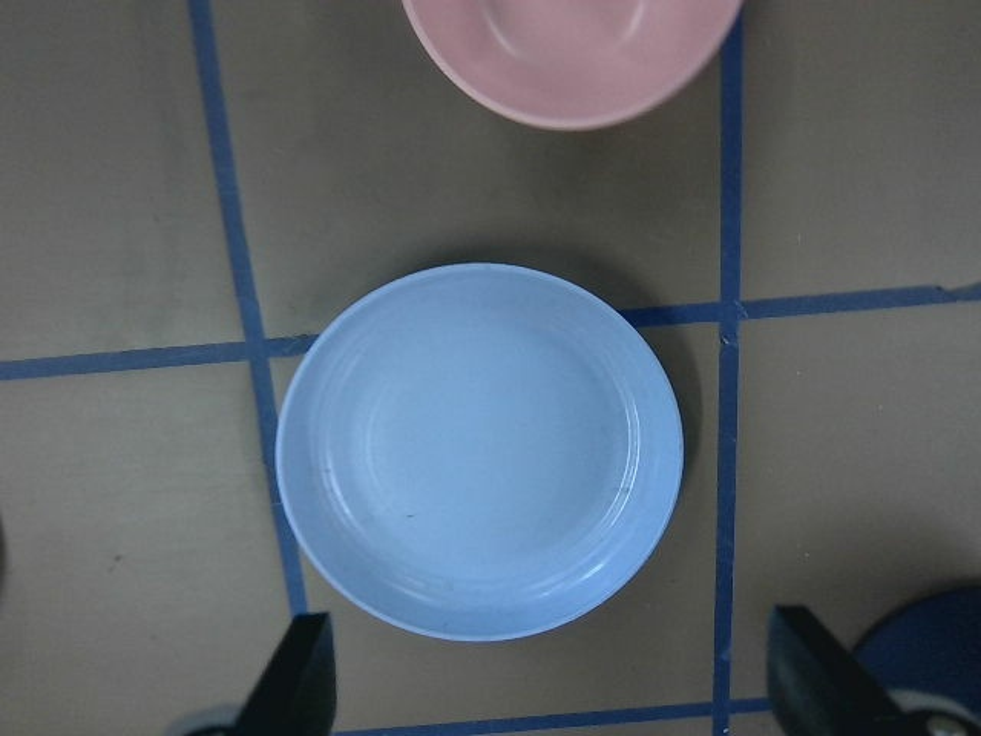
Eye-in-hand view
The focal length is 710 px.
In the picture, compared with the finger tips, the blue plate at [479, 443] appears higher.
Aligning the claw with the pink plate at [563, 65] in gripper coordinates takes 0.02 m to the right and 0.18 m up.
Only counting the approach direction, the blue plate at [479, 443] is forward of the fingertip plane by 0.21 m.
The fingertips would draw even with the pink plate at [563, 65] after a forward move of 0.17 m.
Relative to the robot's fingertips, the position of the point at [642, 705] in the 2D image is lower.
